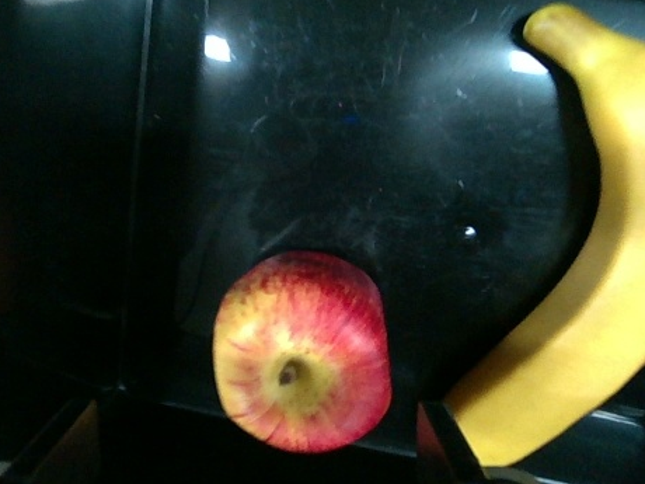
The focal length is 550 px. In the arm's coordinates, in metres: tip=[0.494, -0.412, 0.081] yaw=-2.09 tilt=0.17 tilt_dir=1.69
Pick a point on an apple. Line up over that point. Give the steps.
Apple: at (302, 361)
Where the gripper would land: (270, 395)
Offset right in the image ~ 0.011 m
Offset up in the image ~ 0.012 m
Image right, in the arm's axes = (cos(yaw), sin(yaw)) = (cos(-2.09), sin(-2.09)) = (-0.496, -0.868)
Image up, in the arm's axes = (-sin(yaw), cos(yaw)) = (0.868, -0.496)
Move = offset right * image right + offset up * image up = 0.011 * (-0.496, -0.868) + 0.012 * (0.868, -0.496) = (0.005, -0.015) m
New position = tip + move = (0.494, -0.412) + (0.005, -0.015) = (0.499, -0.427) m
Length of the move = sqrt(0.005**2 + (-0.015)**2) = 0.016 m
Lined up to begin with (within 0.02 m)? 0.016 < 0.02, so yes
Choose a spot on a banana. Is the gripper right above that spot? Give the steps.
Banana: at (644, 265)
Where the gripper would land: (270, 395)
Offset right in the image ~ 0.128 m
Offset up in the image ~ 0.042 m
Image right, in the arm's axes = (cos(yaw), sin(yaw)) = (cos(-2.09), sin(-2.09)) = (-0.496, -0.868)
Image up, in the arm's axes = (-sin(yaw), cos(yaw)) = (0.868, -0.496)
Move = offset right * image right + offset up * image up = 0.128 * (-0.496, -0.868) + 0.042 * (0.868, -0.496) = (-0.027, -0.132) m
New position = tip + move = (0.494, -0.412) + (-0.027, -0.132) = (0.467, -0.544) m
Length of the move = sqrt((-0.027)**2 + (-0.132)**2) = 0.135 m
Lined up (within 0.02 m)? 0.135 >= 0.02, so no
